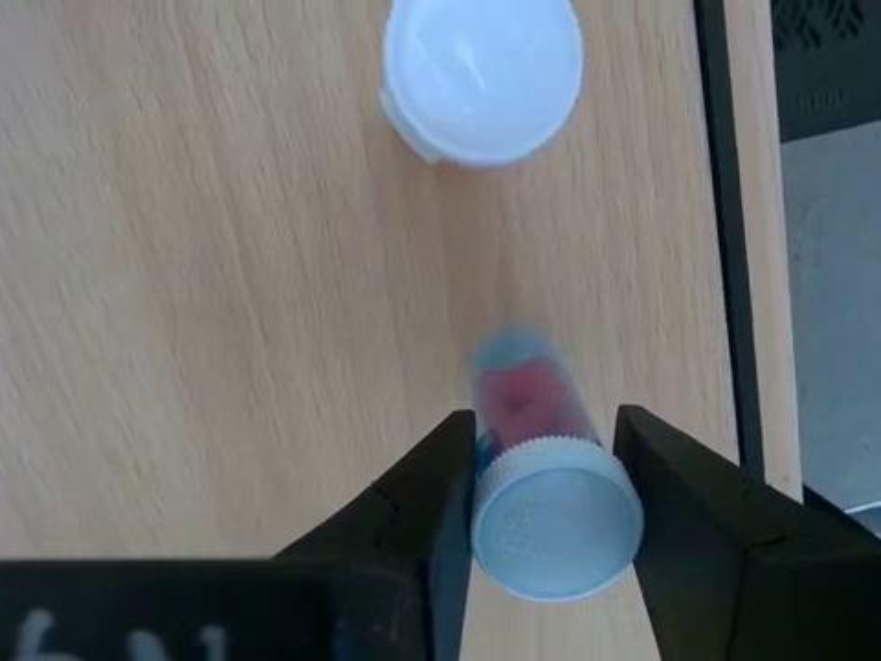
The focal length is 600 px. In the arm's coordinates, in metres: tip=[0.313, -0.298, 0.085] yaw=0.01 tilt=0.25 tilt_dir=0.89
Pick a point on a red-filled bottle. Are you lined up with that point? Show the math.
Red-filled bottle: at (542, 481)
Where the gripper would land: (541, 432)
Offset right in the picture ≈ -0.006 m
Offset up in the picture ≈ 0.001 m
Picture right, in the arm's axes = (cos(yaw), sin(yaw)) = (cos(0.01), sin(0.01)) = (1.000, 0.010)
Picture up, in the arm's axes = (-sin(yaw), cos(yaw)) = (-0.010, 1.000)
Move = offset right × picture right + offset up × picture up = -0.006 × (1.000, 0.010) + 0.001 × (-0.010, 1.000) = (-0.006, 0.001) m
Target = tip + move = (0.313, -0.298) + (-0.006, 0.001) = (0.307, -0.297) m
Distance to move = √((-0.006)² + 0.001²) = 0.006 m
Lined up (within 0.02 m)? 0.006 < 0.02, so yes
